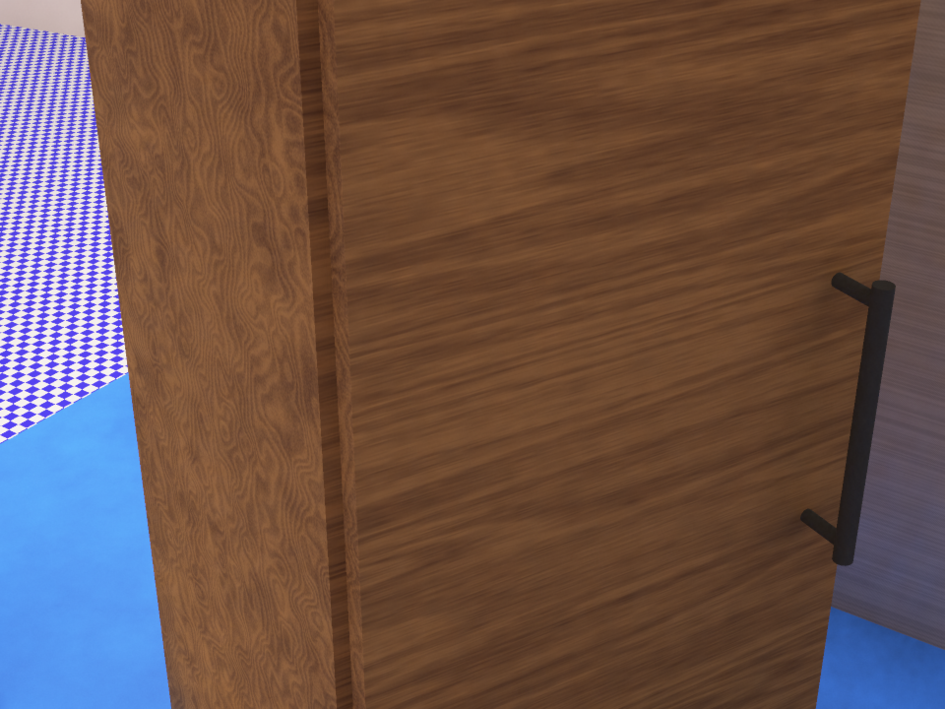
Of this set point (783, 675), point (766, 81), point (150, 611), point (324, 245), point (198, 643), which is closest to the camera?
point (324, 245)

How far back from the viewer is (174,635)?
0.95 m

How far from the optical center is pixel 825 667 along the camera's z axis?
1079mm

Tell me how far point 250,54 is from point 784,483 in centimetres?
36.2

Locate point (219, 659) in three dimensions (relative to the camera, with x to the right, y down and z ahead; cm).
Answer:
(-14.8, 17.8, 86.9)

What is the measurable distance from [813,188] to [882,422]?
39.9cm

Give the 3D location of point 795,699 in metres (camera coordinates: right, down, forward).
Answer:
(0.188, 0.201, 0.866)

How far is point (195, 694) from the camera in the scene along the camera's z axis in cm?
94.4

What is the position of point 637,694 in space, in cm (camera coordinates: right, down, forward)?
(8.7, 18.0, 78.7)

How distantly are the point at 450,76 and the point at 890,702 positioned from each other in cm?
66.7

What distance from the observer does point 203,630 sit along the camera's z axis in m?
0.89

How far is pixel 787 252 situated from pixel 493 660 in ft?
0.79

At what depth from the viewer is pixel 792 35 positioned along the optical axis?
645mm

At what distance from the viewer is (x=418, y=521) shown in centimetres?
65.4

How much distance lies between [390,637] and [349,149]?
23.7cm

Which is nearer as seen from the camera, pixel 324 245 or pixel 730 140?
pixel 324 245

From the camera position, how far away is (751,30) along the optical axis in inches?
24.86

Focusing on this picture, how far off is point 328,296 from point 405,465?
8.6cm

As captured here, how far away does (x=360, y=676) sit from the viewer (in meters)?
0.68

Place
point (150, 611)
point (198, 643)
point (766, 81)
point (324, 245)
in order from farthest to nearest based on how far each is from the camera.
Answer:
1. point (150, 611)
2. point (198, 643)
3. point (766, 81)
4. point (324, 245)

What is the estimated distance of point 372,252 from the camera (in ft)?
1.91

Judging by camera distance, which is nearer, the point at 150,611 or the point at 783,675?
the point at 783,675
